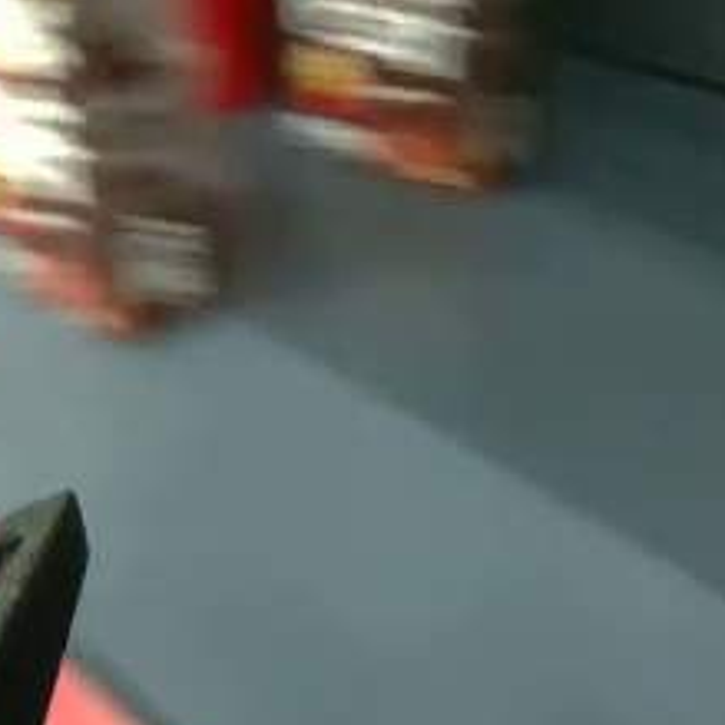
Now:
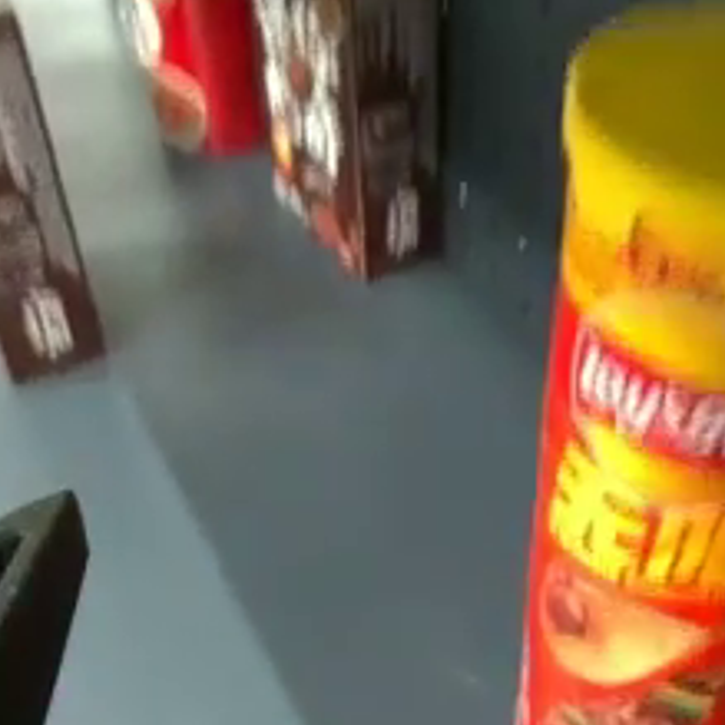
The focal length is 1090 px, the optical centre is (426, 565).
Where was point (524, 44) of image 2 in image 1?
out of view
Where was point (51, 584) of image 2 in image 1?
on the gripper
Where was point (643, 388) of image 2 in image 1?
out of view
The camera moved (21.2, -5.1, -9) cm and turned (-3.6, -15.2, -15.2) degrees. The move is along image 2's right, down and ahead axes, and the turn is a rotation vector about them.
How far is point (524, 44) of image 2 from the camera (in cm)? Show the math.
In image 1: out of view, so can't triangulate
Estimated depth ~ 40.0 cm
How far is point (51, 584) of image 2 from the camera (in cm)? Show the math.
In image 1: it moves with the camera, so can't triangulate
Estimated depth ~ 11.0 cm
